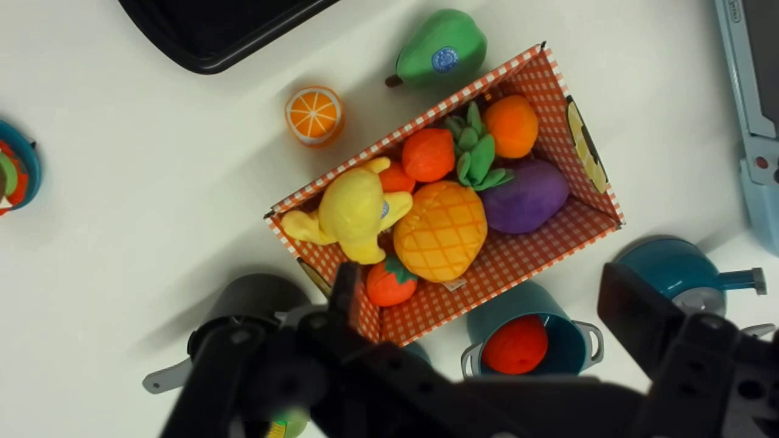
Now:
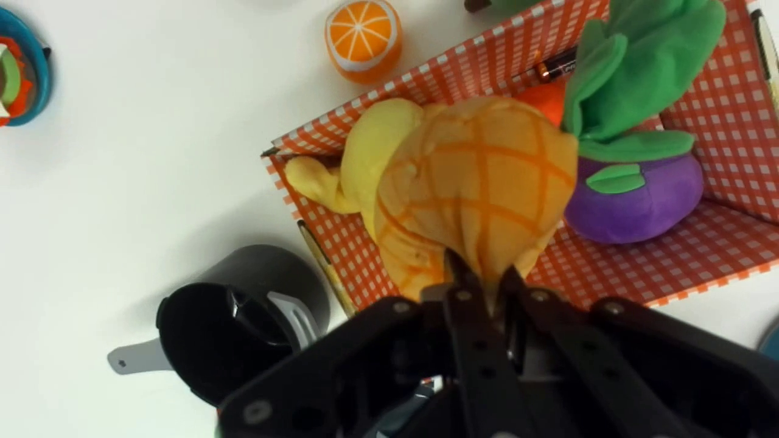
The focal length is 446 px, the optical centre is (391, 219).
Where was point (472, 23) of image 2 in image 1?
[391, 96]
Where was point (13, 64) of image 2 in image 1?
[8, 163]
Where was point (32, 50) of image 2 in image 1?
[21, 147]
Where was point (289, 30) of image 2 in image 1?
[253, 107]
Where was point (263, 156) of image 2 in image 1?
[265, 217]
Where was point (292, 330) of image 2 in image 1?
hidden
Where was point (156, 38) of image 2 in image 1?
[137, 123]
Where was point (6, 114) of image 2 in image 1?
[8, 205]
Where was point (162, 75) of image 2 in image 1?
[146, 152]
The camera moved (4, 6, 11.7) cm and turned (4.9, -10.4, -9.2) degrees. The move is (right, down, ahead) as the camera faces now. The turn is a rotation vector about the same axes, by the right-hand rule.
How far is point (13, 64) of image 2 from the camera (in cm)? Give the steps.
In image 1: (8, 163)
Lens distortion: small
Without the rotation = (8, 163) rotated by (-4.9, 10.4, 9.2) degrees = (143, 159)
Shift in x = 143 - 13 = 130 px
Pixels from centre = 143 - 391 = -248 px
Depth = (focal length * move right - pixels from centre * move ahead) / shift = (446 * 4 - (-248) * 11.7) / 130 = (1784 - (-2901.6)) / 130 = 4685.6 / 130 = 36.0 cm
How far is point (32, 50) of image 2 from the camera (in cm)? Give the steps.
In image 1: (21, 147)
Lens distortion: small
Without the rotation = (21, 147) rotated by (-4.9, 10.4, 9.2) degrees = (155, 147)
Shift in x = 155 - 32 = 123 px
Pixels from centre = 155 - 391 = -236 px
Depth = (focal length * move right - pixels from centre * move ahead) / shift = (446 * 4 - (-236) * 11.7) / 123 = (1784 - (-2761.2)) / 123 = 4545.2 / 123 = 37.0 cm
